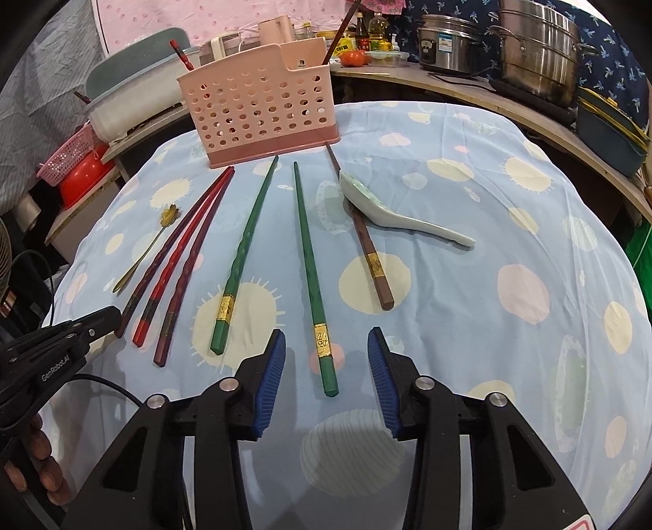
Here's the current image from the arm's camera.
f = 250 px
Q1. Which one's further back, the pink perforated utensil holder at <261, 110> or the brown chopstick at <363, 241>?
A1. The pink perforated utensil holder

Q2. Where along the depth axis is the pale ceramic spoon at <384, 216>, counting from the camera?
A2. 7.0 in

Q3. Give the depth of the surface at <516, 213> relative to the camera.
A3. 6.9 in

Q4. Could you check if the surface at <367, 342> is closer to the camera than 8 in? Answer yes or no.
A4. Yes

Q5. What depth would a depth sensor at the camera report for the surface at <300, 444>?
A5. 4.0 in

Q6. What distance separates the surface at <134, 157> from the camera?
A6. 19.8 in

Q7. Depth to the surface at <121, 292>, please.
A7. 7.1 in

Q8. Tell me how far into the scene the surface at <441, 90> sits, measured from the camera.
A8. 17.8 in

